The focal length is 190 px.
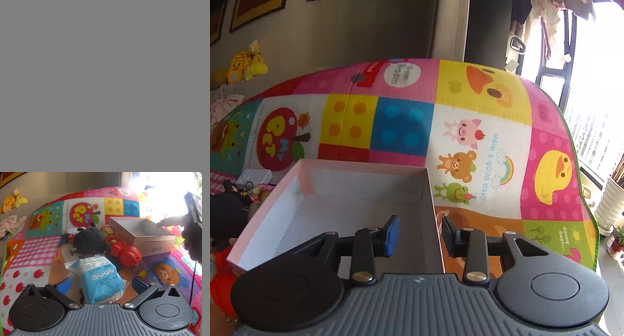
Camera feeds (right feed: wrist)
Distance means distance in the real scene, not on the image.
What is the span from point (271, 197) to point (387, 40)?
1.121m

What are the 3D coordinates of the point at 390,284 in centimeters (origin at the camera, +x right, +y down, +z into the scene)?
(-0.9, 3.5, 5.4)

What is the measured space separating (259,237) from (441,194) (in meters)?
0.283

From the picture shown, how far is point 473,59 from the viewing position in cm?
73.2

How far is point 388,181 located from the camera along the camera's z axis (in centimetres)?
26.7

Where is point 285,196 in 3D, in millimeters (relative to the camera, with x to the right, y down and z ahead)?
(-158, 26, 188)

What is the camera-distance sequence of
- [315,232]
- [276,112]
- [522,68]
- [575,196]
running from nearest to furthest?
1. [315,232]
2. [276,112]
3. [575,196]
4. [522,68]

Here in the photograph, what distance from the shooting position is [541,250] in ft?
0.223

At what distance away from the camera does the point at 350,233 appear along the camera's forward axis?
0.680 ft

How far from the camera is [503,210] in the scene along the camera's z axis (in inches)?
13.43

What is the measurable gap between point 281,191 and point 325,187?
0.079m

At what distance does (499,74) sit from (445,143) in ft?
0.724

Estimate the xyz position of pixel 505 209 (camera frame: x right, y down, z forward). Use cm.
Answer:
(16.4, 6.6, 34.2)

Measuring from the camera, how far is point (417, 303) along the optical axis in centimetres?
4.6

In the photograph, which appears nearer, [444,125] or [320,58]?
[444,125]

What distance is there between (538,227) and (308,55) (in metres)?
1.422

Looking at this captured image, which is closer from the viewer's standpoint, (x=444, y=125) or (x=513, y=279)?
(x=513, y=279)

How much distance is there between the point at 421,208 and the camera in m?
0.255

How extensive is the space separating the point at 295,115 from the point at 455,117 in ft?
1.019

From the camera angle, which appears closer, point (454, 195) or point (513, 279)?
point (513, 279)

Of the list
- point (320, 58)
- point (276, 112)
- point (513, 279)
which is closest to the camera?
point (513, 279)

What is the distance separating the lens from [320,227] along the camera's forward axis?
0.203m

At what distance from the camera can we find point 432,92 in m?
0.330
